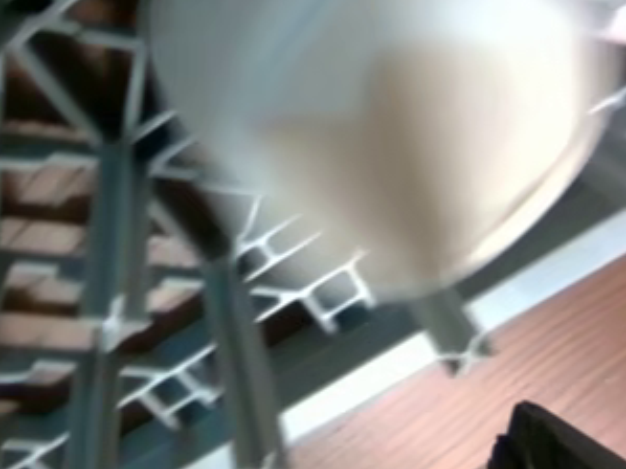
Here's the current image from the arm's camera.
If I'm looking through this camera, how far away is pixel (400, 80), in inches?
4.3 in

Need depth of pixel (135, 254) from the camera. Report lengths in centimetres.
14.6 cm

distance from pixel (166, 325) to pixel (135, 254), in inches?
3.7 in

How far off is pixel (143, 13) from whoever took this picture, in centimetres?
17.2 cm

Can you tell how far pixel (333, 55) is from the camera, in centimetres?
11.1 cm

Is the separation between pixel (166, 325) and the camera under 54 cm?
yes

